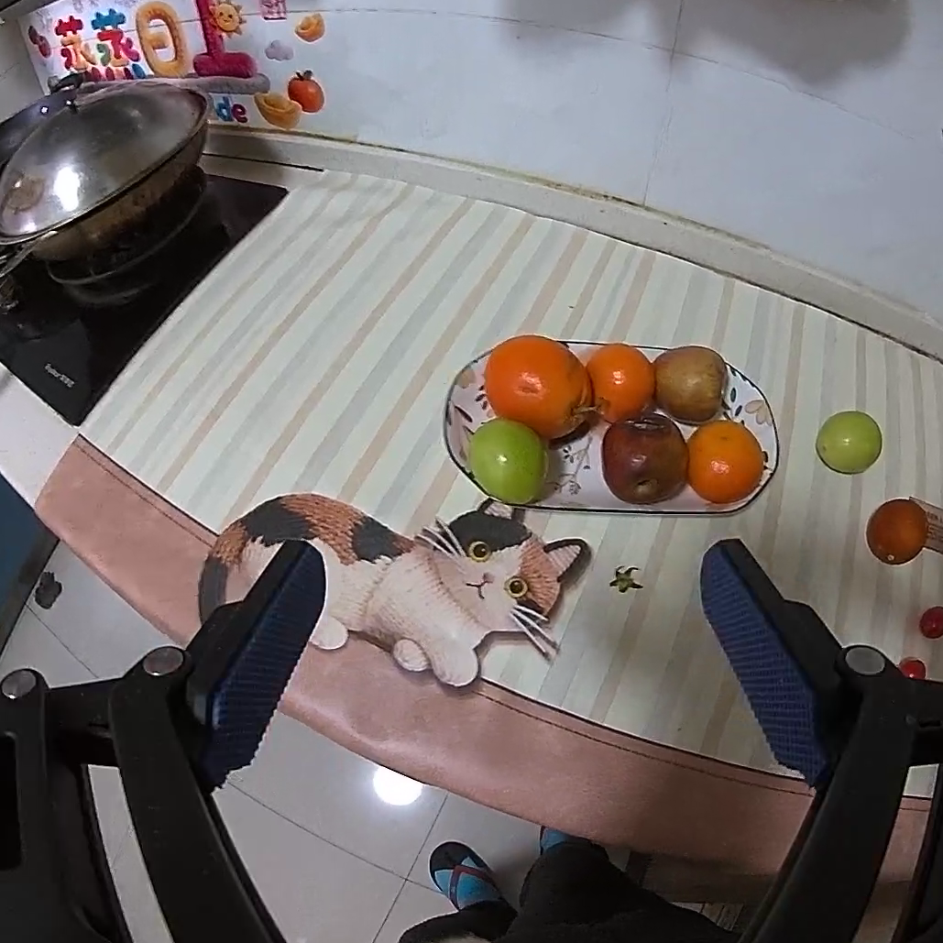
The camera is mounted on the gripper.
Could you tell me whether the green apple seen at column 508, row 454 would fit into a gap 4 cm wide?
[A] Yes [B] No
[B] No
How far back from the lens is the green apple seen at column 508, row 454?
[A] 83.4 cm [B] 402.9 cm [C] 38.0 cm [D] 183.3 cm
[C] 38.0 cm
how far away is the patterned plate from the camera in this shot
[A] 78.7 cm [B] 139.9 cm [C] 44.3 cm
[C] 44.3 cm
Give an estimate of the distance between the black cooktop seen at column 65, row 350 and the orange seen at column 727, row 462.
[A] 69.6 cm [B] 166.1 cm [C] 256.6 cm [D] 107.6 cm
[A] 69.6 cm
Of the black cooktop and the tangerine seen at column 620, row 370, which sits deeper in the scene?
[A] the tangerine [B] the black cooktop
[B] the black cooktop
